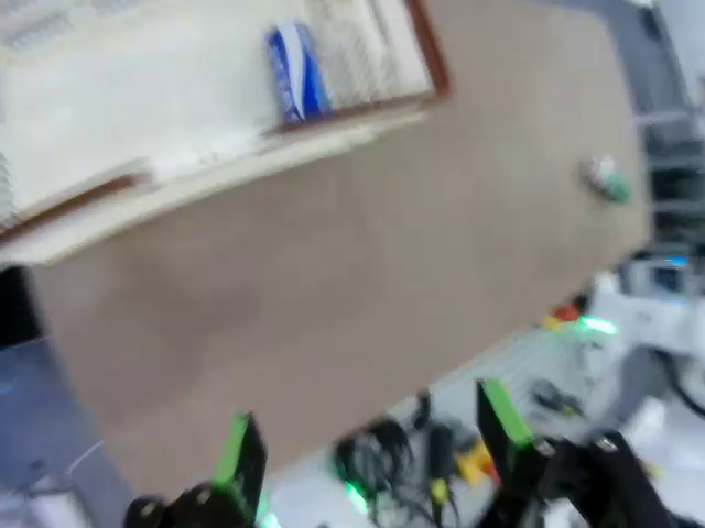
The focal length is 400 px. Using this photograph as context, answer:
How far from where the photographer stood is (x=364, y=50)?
0.350 metres

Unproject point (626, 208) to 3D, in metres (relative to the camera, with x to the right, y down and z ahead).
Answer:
(0.698, -0.159, 0.814)

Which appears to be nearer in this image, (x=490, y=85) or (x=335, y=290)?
(x=335, y=290)

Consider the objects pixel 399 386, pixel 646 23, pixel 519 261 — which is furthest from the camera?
pixel 646 23

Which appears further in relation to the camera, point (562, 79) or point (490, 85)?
point (562, 79)

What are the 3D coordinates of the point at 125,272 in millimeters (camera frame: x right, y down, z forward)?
(-226, 0, 367)

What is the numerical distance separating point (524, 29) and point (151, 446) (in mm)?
898

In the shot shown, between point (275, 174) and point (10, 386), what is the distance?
45.78 inches

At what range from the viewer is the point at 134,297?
37.3cm

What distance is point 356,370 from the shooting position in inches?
19.58

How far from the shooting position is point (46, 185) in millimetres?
330

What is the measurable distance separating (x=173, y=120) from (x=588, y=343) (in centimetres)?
99.4

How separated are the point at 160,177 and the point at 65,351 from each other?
0.858ft

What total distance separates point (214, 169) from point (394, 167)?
0.296 m

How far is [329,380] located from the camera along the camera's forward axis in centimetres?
48.1

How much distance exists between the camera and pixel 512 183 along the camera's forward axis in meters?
0.606

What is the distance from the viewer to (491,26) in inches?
22.65

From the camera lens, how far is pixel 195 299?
15.88 inches

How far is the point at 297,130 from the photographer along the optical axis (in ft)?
0.795

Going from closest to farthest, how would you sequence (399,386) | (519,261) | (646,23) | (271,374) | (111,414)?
(111,414) < (271,374) < (399,386) < (519,261) < (646,23)

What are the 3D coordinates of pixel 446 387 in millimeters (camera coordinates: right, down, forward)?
(197, 224, 737)

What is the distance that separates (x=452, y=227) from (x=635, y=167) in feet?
2.319

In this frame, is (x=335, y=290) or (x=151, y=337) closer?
(x=151, y=337)
